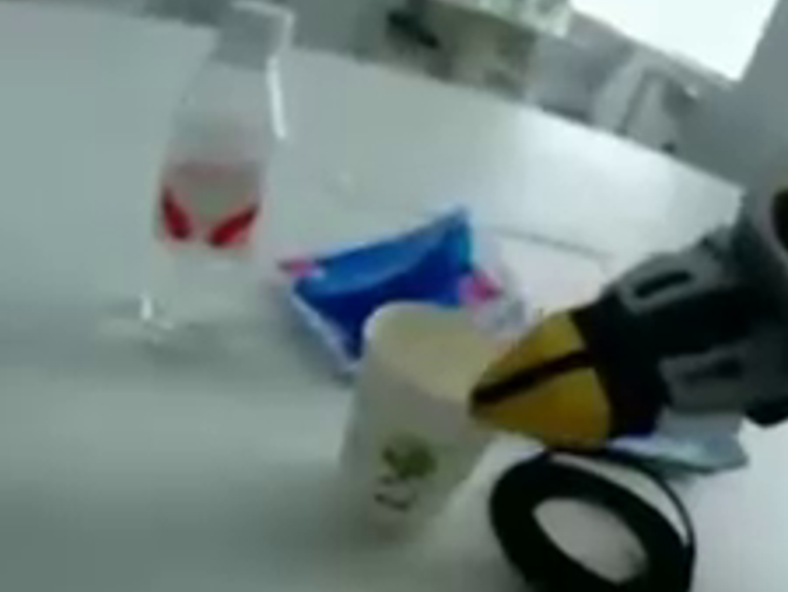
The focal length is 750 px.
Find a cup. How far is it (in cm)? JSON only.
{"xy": [415, 439], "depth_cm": 29.5}
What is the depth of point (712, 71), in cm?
313.8
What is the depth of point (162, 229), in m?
0.339
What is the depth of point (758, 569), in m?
0.387
